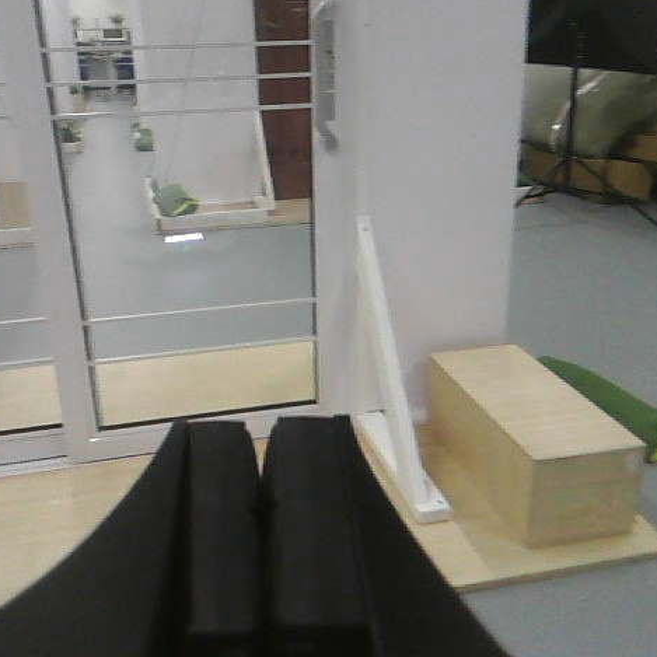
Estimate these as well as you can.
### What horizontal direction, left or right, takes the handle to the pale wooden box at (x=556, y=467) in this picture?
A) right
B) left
A

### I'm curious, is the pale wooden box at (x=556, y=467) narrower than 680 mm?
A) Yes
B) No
A

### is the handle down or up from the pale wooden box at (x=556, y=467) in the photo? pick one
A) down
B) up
B

